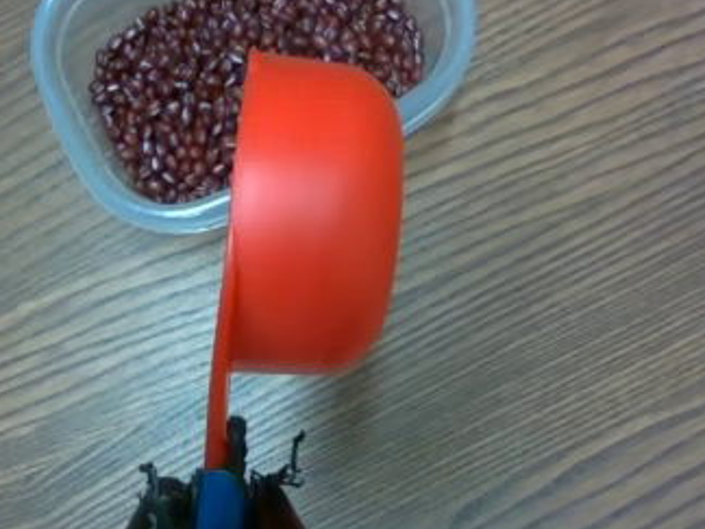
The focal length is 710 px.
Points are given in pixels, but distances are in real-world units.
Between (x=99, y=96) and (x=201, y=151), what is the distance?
5.3cm

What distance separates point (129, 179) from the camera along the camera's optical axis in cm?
27.8

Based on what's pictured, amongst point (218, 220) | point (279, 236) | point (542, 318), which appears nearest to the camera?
point (279, 236)

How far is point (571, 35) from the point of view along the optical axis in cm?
34.7

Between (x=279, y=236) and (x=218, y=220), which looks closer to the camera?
(x=279, y=236)

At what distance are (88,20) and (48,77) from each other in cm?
3.3

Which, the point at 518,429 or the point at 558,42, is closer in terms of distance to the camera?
the point at 518,429

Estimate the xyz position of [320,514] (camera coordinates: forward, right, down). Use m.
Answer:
(0.312, -0.015, 0.110)

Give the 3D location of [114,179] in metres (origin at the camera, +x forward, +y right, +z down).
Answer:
(0.250, -0.088, -0.031)

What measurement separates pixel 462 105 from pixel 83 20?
6.81 inches

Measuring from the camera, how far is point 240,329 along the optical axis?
112 mm

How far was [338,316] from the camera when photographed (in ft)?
0.388

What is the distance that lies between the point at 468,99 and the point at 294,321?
9.73 inches

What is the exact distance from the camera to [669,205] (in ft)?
1.119

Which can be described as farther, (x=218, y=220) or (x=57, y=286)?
(x=57, y=286)

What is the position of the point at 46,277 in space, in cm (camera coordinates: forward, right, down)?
(31.2, -14.3, 0.6)

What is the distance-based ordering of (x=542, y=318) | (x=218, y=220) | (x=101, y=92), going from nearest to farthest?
(x=218, y=220), (x=101, y=92), (x=542, y=318)

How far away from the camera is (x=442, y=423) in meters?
0.321

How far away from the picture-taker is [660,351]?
1.094ft

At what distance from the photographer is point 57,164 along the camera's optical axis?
31.8 cm

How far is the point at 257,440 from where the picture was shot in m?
0.313

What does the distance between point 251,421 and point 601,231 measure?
17.8 cm

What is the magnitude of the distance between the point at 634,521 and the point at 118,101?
283mm
